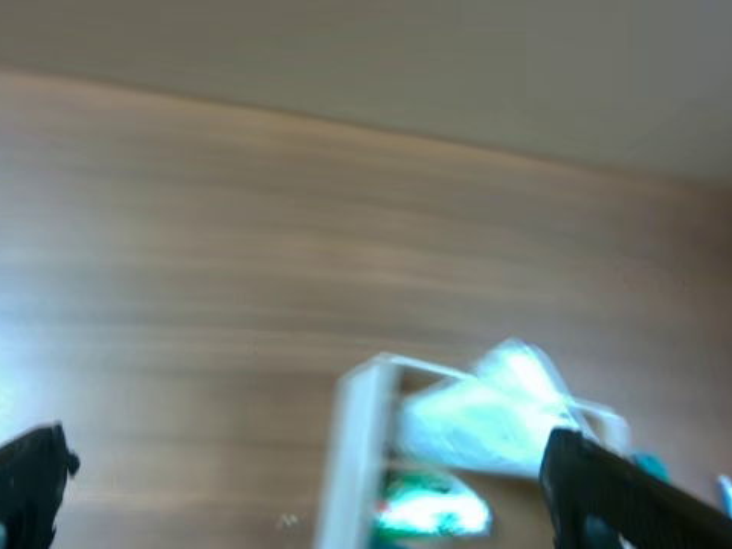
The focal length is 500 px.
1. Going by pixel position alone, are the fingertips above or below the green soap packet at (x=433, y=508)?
Above
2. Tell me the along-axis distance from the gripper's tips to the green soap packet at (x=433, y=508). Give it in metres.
Approximately 0.180 metres
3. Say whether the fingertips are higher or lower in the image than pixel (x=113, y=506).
Higher
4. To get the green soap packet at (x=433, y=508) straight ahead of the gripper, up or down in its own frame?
Down
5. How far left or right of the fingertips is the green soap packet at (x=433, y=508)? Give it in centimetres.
9.4 centimetres to the right
